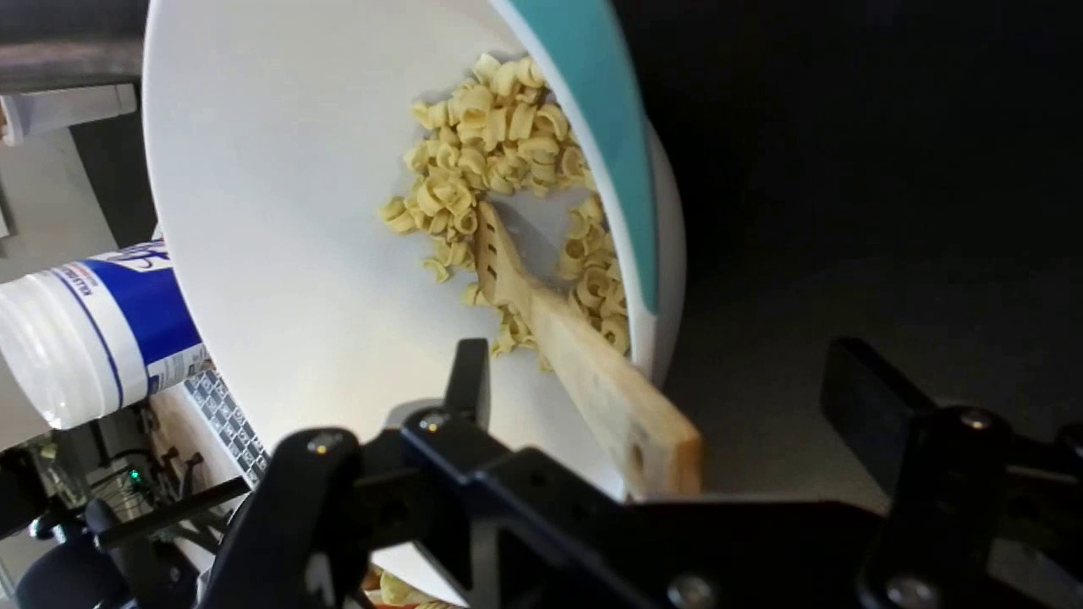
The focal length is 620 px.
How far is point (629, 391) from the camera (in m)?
0.150
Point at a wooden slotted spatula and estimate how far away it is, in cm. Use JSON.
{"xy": [648, 438], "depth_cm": 13.4}
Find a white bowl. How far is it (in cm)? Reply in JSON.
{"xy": [283, 81], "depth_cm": 30.8}
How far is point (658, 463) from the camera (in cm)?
13.1
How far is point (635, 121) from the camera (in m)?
0.149
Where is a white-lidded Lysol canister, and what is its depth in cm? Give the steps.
Pixel: (99, 337)
Edges: (69, 263), (123, 405)
Apparent size = √((123 − 69)² + (405 − 263)²) = 152 px
True size ≈ 10.2 cm
Distance = focal length × true size ÷ apparent size = 620 × 10.2 ÷ 152 = 41.6 cm
